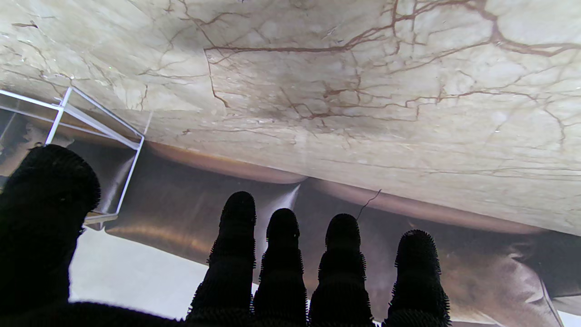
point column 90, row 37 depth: 6.4 inches
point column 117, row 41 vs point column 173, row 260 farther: Point column 173, row 260
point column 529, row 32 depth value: 3.4 inches
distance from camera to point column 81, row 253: 20.2 inches
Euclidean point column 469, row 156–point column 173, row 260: 19.7 inches
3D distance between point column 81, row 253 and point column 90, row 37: 20.8 inches
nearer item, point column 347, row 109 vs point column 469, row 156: Point column 347, row 109
